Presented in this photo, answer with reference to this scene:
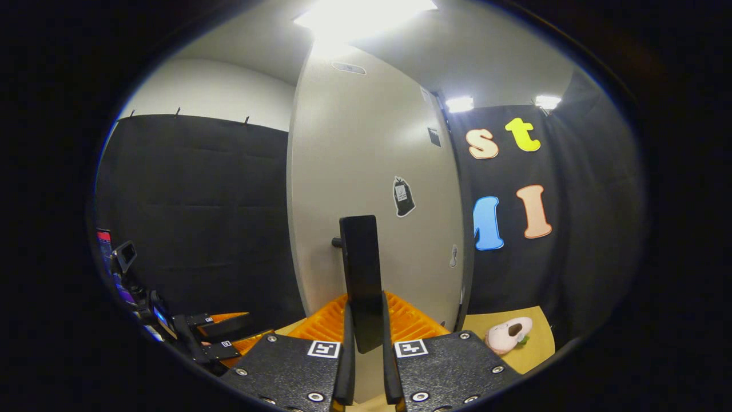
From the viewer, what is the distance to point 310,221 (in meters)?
0.130

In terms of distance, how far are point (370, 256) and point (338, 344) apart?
0.248ft

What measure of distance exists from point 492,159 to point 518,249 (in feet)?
1.835

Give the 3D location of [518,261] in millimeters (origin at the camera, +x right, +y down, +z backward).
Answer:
(764, 290, -647)

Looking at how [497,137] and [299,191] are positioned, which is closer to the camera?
[299,191]

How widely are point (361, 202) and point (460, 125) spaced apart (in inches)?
43.28

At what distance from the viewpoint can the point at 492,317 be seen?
1.918ft

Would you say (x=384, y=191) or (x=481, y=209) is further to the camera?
(x=481, y=209)

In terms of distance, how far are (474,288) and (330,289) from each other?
0.965 metres

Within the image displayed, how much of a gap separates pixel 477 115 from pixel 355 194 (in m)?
1.179

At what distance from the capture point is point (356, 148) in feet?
0.561

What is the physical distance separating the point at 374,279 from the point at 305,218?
72 millimetres

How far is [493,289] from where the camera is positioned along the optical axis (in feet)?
2.327

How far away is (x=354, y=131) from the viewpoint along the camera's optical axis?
0.171 metres

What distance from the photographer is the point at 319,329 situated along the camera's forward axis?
8.5 cm

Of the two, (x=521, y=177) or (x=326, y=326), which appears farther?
(x=521, y=177)

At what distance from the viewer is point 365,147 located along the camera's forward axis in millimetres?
179

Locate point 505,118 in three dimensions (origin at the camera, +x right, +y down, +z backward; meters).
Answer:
(0.853, -0.639, -0.739)

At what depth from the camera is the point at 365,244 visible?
0.128 metres

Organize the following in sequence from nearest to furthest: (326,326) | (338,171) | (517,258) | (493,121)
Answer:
(326,326), (338,171), (517,258), (493,121)

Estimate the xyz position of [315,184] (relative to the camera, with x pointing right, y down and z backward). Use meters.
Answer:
(-0.041, -0.023, -0.138)

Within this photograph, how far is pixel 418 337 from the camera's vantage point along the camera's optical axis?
73mm

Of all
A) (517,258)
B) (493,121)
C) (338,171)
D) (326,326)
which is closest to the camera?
(326,326)
